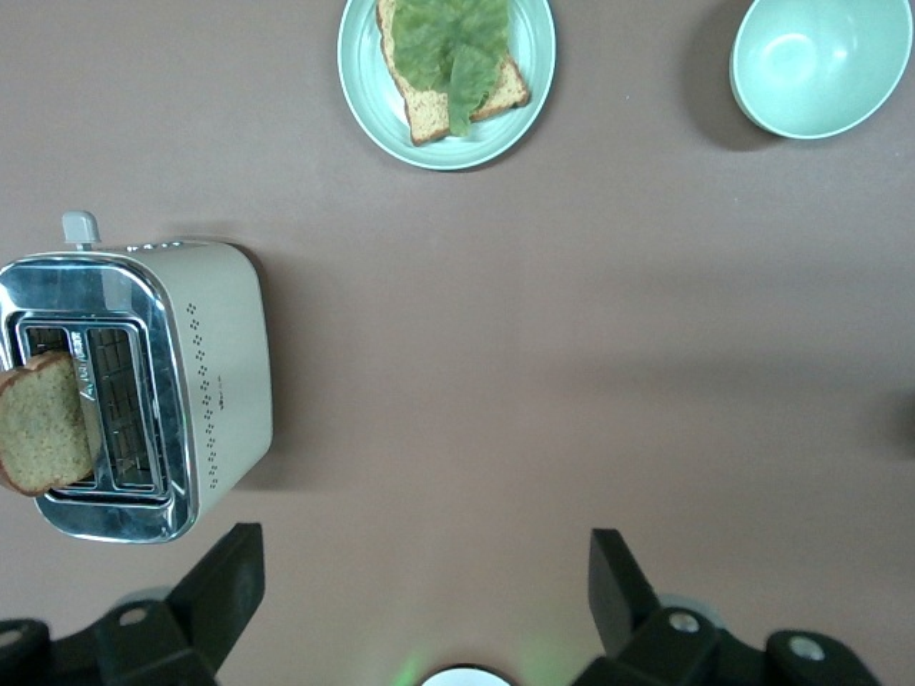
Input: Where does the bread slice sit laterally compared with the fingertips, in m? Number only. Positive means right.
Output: -0.320
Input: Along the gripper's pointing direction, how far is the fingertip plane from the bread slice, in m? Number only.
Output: 0.269
